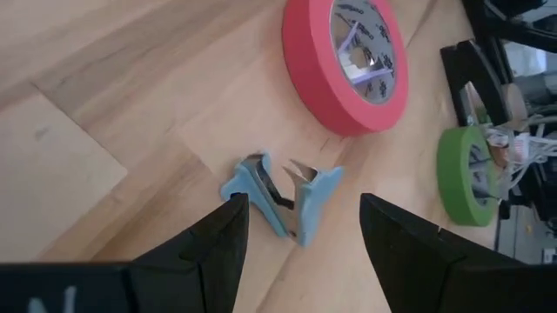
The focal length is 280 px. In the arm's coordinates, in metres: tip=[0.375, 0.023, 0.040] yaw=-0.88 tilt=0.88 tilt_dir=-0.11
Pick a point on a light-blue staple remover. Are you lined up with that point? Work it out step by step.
Light-blue staple remover: at (314, 192)
Where the gripper would land if lowered vertically: (295, 208)
Error right in the picture ≈ 0.008 m
Error up in the picture ≈ 0.006 m
Picture right, in the arm's axes = (cos(yaw), sin(yaw)) = (cos(-0.88), sin(-0.88)) = (0.637, -0.771)
Picture up, in the arm's axes = (-sin(yaw), cos(yaw)) = (0.771, 0.637)
Move = error right * picture right + error up * picture up = 0.008 * (0.637, -0.771) + 0.006 * (0.771, 0.637) = (0.010, -0.002) m
New position = tip + move = (0.375, 0.023) + (0.010, -0.002) = (0.385, 0.021) m
Distance to move = sqrt(0.010^2 + (-0.002)^2) = 0.010 m
Lined up (within 0.02 m)? 0.010 < 0.02, so yes
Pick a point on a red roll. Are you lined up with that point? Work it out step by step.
Red roll: at (346, 111)
Where the gripper would land if lowered vertically: (295, 208)
Error right in the picture ≈ 0.058 m
Error up in the picture ≈ 0.061 m
Picture right, in the arm's axes = (cos(yaw), sin(yaw)) = (cos(-0.88), sin(-0.88)) = (0.637, -0.771)
Picture up, in the arm's axes = (-sin(yaw), cos(yaw)) = (0.771, 0.637)
Move = error right * picture right + error up * picture up = 0.058 * (0.637, -0.771) + 0.061 * (0.771, 0.637) = (0.084, -0.006) m
New position = tip + move = (0.375, 0.023) + (0.084, -0.006) = (0.459, 0.017) m
Distance to move = sqrt(0.084^2 + (-0.006)^2) = 0.084 m
Lined up (within 0.02 m)? 0.084 >= 0.02, so no
